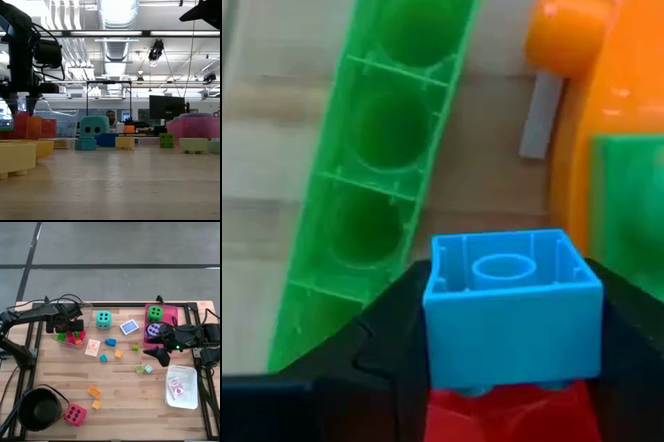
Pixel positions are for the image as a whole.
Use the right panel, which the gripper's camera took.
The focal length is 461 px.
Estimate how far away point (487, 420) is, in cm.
12.1
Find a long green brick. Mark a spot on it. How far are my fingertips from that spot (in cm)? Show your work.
Where the fingertips would meet: pixel (506, 278), depth ≈ 11.0 cm
Long green brick: pixel (377, 152), depth ≈ 13.0 cm
Forward = object depth − fingertip depth = 13.0 − 11.0 = 2.0 cm
Right of the fingertips ≈ -3.5 cm
Down from the fingertips ≈ -3.2 cm
Distance = √(forward² + right² + down²) = √(2.0² + (-3.5)² + (-3.2)²) = 5.1 cm
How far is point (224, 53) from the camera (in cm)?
16.1
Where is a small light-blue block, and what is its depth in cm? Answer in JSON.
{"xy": [512, 309], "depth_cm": 8.0}
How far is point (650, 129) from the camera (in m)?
0.126
